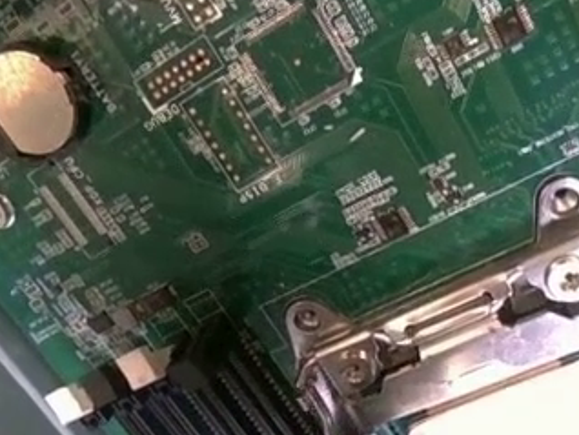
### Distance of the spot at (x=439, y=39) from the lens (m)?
0.127 m

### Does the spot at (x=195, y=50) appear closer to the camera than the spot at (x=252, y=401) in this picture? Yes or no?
yes

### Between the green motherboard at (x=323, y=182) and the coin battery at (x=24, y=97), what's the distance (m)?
0.059 m

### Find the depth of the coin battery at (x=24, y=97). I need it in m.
0.139 m

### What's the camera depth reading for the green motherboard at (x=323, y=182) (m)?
0.140 m

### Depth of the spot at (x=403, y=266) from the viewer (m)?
0.144 m

